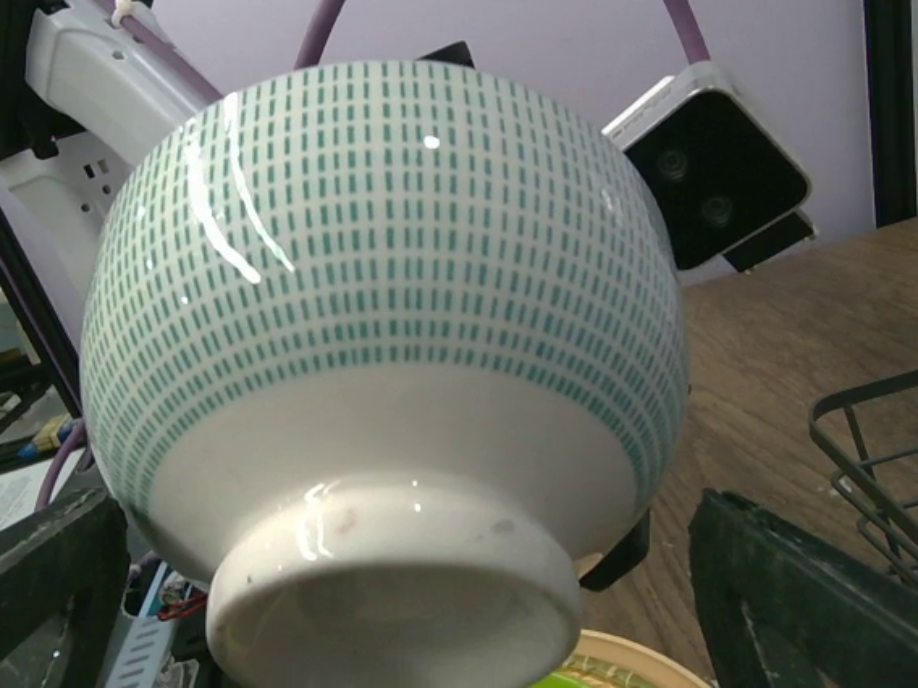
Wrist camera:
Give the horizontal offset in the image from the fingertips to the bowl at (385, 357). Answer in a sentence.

It comes to 0.3 centimeters left.

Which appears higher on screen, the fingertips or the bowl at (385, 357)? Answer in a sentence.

The bowl at (385, 357) is higher in the 2D image.

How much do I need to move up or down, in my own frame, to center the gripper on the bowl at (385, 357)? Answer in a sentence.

Nudge it 3.5 centimeters up.

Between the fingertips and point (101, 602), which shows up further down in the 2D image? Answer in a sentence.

In the 2D image, point (101, 602) appears further down.

